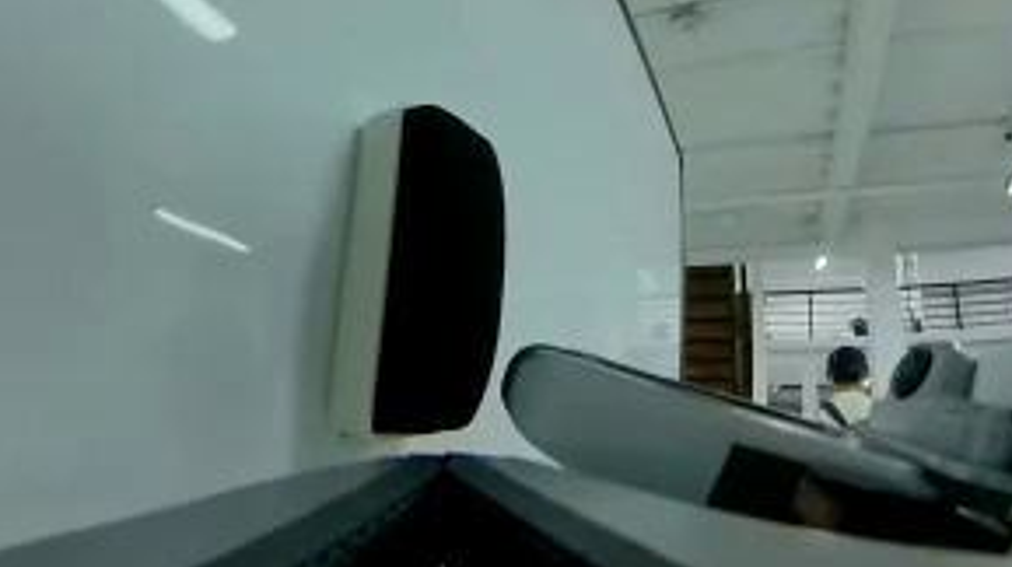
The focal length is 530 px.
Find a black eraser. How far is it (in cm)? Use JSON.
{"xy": [421, 260], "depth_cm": 16.8}
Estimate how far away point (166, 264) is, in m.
0.124
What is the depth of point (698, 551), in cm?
6.6
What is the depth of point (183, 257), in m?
0.129
